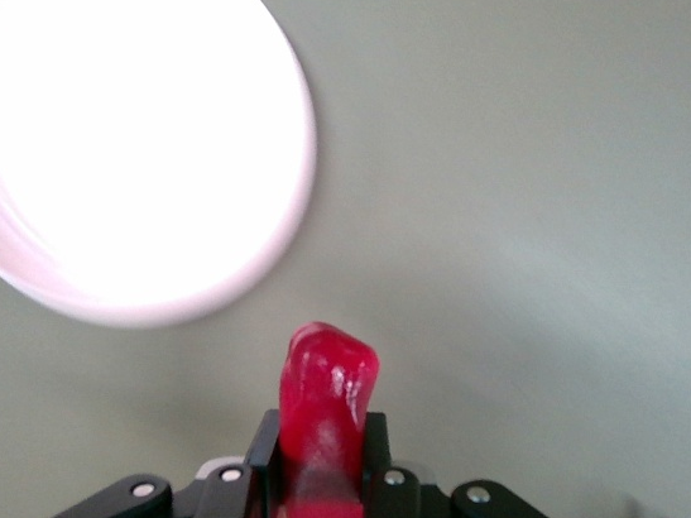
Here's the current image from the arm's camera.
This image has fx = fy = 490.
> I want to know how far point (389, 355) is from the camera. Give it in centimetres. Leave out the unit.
30.1
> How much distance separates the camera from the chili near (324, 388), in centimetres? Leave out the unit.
12.6
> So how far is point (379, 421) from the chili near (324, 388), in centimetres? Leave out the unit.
3.4
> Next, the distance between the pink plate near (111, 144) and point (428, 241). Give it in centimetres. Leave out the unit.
18.6
